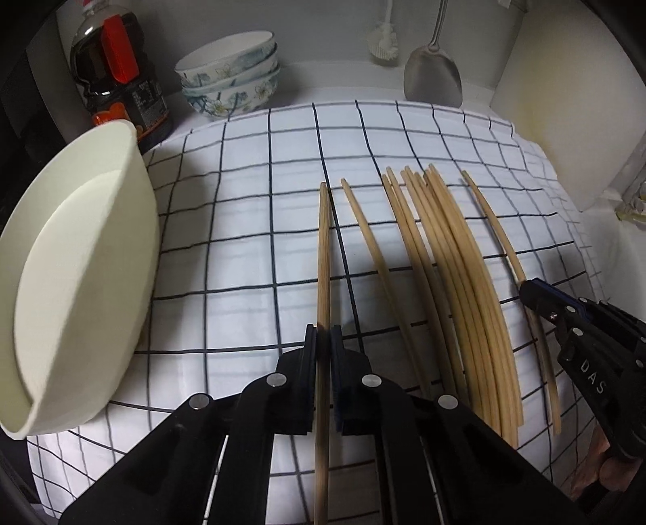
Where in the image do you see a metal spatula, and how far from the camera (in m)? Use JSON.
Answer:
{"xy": [432, 81], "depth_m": 0.220}

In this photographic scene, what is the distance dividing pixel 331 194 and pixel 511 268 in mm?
166

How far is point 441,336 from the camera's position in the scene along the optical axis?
0.454 feet

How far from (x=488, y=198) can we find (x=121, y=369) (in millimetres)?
331

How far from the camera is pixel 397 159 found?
213mm

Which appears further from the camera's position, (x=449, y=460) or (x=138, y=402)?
(x=138, y=402)

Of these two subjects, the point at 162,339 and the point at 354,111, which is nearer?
the point at 162,339

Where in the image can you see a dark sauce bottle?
(117,85)

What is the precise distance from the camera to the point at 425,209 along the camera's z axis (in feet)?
0.603

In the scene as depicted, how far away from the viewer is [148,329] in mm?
137

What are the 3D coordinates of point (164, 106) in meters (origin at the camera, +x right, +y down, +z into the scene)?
(-0.204, -0.212, 0.217)

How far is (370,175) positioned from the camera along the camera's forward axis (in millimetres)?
201

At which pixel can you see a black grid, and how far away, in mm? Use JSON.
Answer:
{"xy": [250, 242], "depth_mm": 168}

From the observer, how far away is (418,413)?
2.58 inches

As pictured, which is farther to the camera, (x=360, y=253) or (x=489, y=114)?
(x=489, y=114)

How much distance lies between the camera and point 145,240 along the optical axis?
0.126 metres

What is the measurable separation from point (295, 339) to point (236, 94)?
23.6cm

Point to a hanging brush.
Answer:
(384, 40)

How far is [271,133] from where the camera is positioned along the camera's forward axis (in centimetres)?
21.1

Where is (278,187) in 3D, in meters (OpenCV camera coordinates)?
(-0.036, -0.068, 0.193)

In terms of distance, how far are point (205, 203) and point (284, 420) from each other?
0.179m

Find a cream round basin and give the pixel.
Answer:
[81,259]
